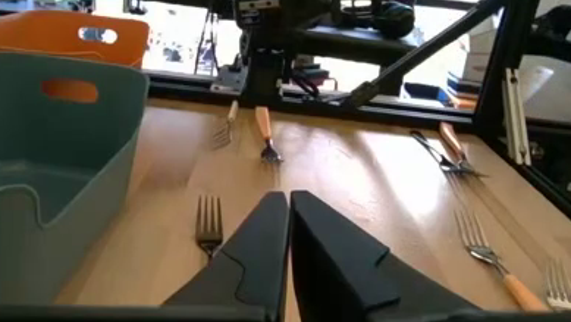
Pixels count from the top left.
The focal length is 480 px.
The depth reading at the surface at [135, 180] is 48.7 centimetres.
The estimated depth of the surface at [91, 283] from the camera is 34.1 centimetres.
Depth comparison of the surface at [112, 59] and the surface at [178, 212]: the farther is the surface at [112, 59].
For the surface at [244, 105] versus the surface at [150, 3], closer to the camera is the surface at [244, 105].
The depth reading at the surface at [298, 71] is 76.4 centimetres.
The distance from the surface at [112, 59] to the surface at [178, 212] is 35.4 centimetres.
